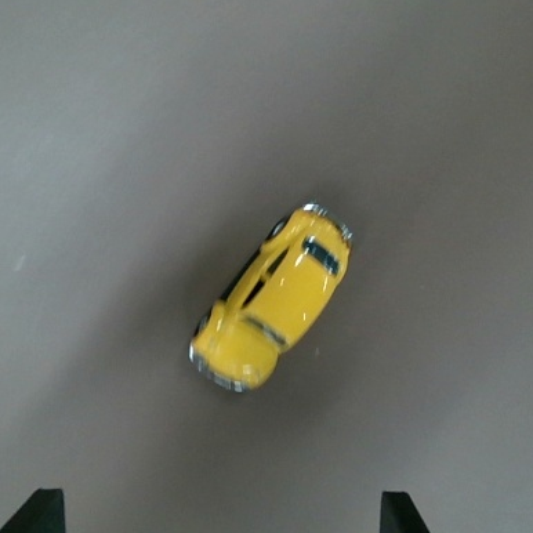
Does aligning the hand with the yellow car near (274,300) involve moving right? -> Yes.
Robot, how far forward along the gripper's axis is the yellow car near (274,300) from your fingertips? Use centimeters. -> 12
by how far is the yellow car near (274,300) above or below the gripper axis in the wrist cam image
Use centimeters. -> up 5
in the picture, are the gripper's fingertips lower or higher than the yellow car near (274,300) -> Lower.
